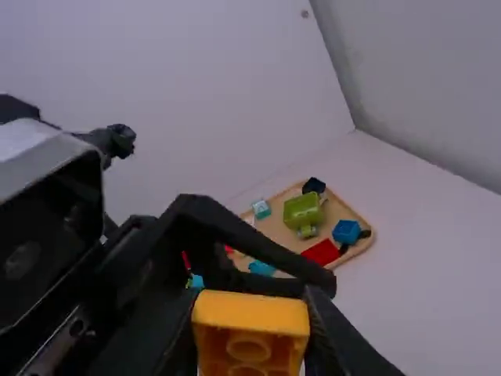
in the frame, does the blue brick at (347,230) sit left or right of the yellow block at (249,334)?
right
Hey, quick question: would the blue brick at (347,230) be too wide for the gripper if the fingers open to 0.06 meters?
No.
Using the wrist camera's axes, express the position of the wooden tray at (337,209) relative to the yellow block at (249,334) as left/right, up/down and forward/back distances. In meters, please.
0.156 to the right / 0.004 up / 0.481 forward
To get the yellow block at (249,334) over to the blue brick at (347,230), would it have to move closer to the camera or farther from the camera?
farther
